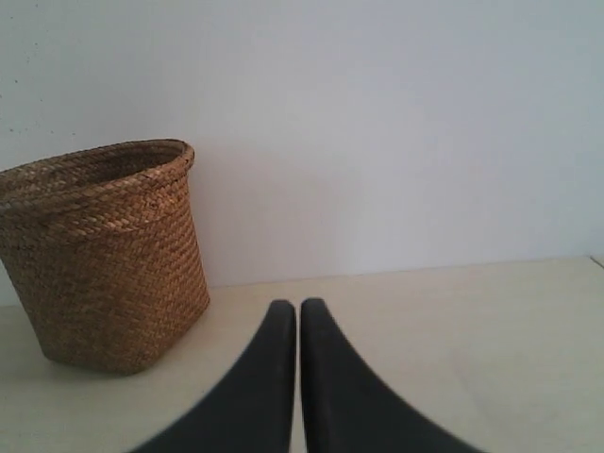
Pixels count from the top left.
From the camera, how far is the wicker basket seen at 105,254?
Options: 912 mm | 261 mm | 488 mm | 1704 mm
Answer: 488 mm
From the camera, how far is the surface at 329,391?
Options: 45 mm | 207 mm | 75 mm | 125 mm
Answer: 75 mm
From the camera, how far is the surface at 201,216?
Options: 379 mm | 705 mm
Answer: 705 mm
From the camera, how far is the surface at 324,30?
Options: 599 mm | 326 mm | 178 mm | 1101 mm
Answer: 599 mm
From the camera, how far is the surface at 91,298?
Options: 790 mm | 506 mm | 324 mm | 207 mm
Answer: 506 mm
From the camera, how far is the surface at 119,435?
Options: 447 mm | 803 mm
Answer: 447 mm
How much is the distance from the surface at 91,298 to the surface at 414,136?
Options: 213 mm | 453 mm
Answer: 453 mm
Find the distance between the surface at 414,136 and the camera.
Options: 645 mm | 1088 mm
Answer: 645 mm
